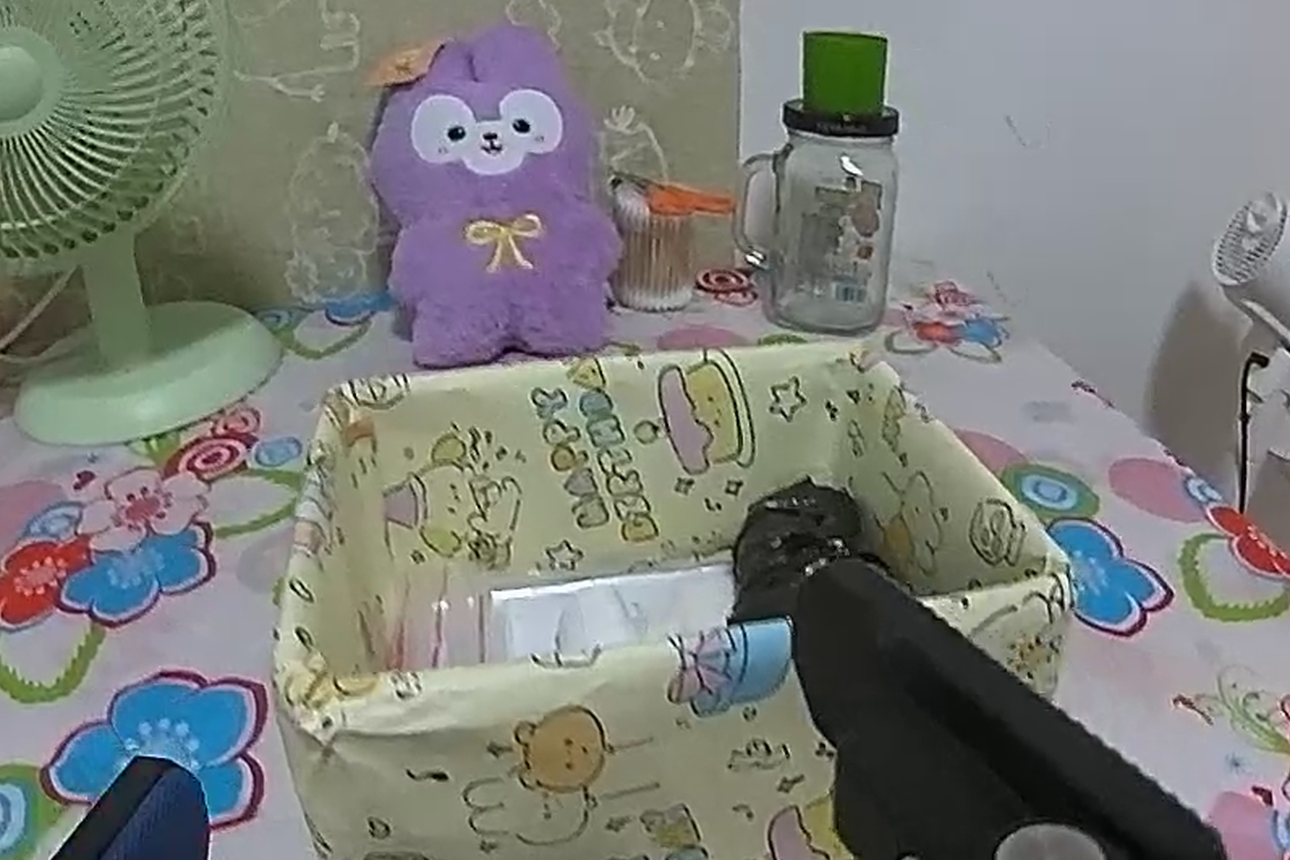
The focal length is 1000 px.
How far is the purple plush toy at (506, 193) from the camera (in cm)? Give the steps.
Physical size: about 12.2 cm
Edges: (391, 211), (593, 181)
Apparent size = sqrt((593 - 391)^2 + (211 - 181)^2) = 204 px
Depth = focal length * physical size / apparent size = 1000 * 12.2 / 204 = 59.8 cm
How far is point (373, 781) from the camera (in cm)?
20.7
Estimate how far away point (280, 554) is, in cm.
41.7
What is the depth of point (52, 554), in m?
0.414
